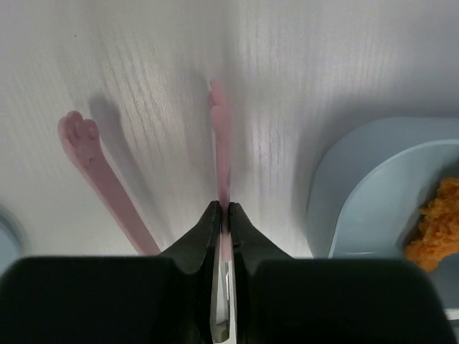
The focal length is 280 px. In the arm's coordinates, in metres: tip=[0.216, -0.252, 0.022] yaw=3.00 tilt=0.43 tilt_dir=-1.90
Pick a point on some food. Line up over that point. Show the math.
Food: pixel (437, 243)
Where the gripper would land: (226, 207)
Offset right in the picture ≈ 0.118 m
Offset up in the picture ≈ -0.019 m
Picture right, in the arm's axes = (cos(yaw), sin(yaw)) = (cos(3.00), sin(3.00)) = (-0.990, 0.141)
Picture up, in the arm's axes = (-sin(yaw), cos(yaw)) = (-0.141, -0.990)
Move = offset right × picture right + offset up × picture up = 0.118 × (-0.990, 0.141) + (-0.019) × (-0.141, -0.990) = (-0.114, 0.035) m
New position = tip + move = (0.216, -0.252) + (-0.114, 0.035) = (0.102, -0.217) m
Distance to move = √((-0.114)² + 0.035²) = 0.119 m
Lined up before the move (within 0.02 m)? 0.119 ≥ 0.02, so no
